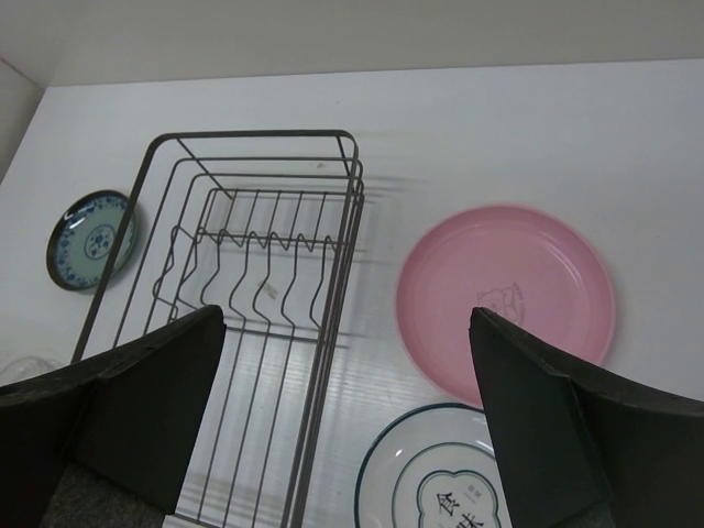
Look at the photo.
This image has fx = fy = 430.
[request] If you stood in front of the camera looking at it, would the pink plate at pixel 509,259 be on your right?
[reply] no
[request] If the gripper is at the image centre, which way, right or left, must it move in the image to reach the pink plate at pixel 509,259?
[reply] right
